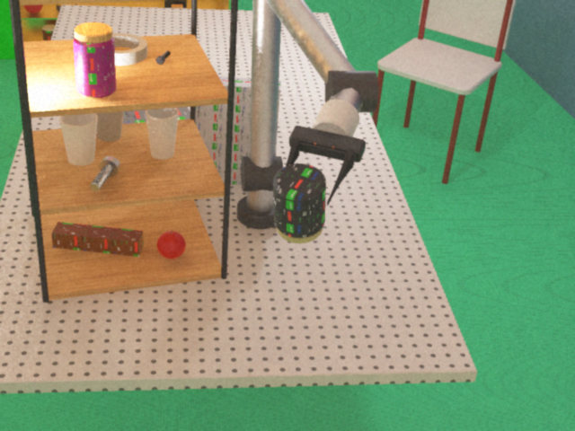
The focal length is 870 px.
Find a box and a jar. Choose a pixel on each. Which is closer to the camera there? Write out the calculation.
Box: at (97, 239), depth ≈ 182.4 cm
Jar: at (299, 202), depth ≈ 138.9 cm
Comparison: 138.9 < 182.4
Closer to the camera: jar
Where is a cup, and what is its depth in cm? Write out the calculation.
Pixel: (79, 137)
Edges: (63, 141), (95, 139)
Apparent span = sqrt((95 - 63)^2 + (141 - 139)^2) = 32 px
Real span ≈ 6.1 cm
Depth = focal length * real span / apparent span = 870 * 6.1 / 32 = 165.8 cm
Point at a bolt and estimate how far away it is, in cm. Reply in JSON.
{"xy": [106, 171], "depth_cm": 168.4}
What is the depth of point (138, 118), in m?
2.33
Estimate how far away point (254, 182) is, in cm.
192.2
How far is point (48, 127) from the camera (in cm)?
232.1
